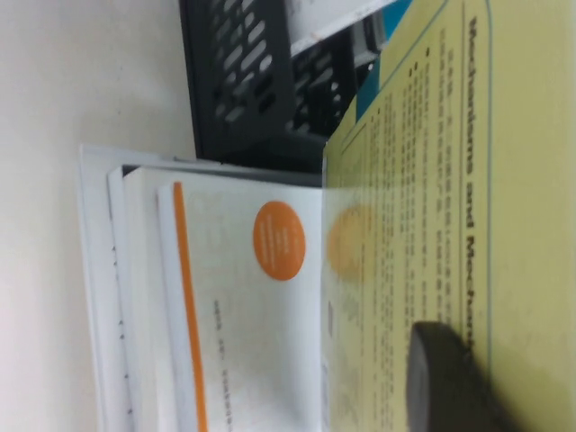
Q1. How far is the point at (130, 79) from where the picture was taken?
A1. Around 0.426 meters.

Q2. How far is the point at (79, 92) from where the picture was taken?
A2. Around 0.392 meters.

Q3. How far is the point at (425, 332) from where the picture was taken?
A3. Around 0.105 meters.

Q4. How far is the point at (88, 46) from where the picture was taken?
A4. Around 0.405 meters.

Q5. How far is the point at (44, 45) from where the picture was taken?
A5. Around 0.380 meters.

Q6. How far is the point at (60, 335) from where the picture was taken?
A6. Around 0.348 meters.

